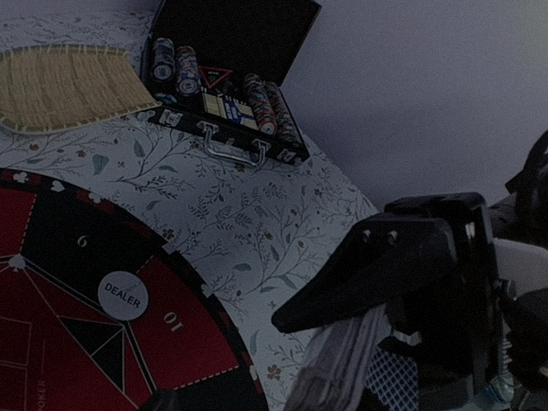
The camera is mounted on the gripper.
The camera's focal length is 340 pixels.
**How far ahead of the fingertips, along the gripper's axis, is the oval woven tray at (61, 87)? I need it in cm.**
33

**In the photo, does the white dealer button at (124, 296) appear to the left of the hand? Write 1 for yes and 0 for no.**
1

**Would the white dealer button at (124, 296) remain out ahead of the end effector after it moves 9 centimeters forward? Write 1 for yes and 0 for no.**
1

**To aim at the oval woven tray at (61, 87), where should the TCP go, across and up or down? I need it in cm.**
25 left, 10 up

